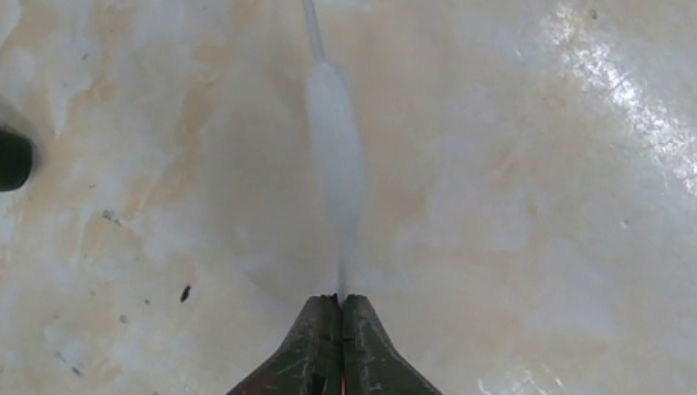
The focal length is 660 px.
What is the true 3D distance from the point at 261,79 to the point at 403,189? Report lengths in meters. Answer in a sentence.
Answer:
The actual distance between the point at 261,79 and the point at 403,189 is close to 0.050 m.
What is the depth value of the point at 350,248? Report lengths in meters. Answer in a sentence.
Answer:
The camera's distance to the point at 350,248 comes out to 0.187 m.
Find the depth of the point at 359,88. Report lengths in meters. Answer in a sentence.
Answer:
The z-distance from the camera to the point at 359,88 is 0.181 m.
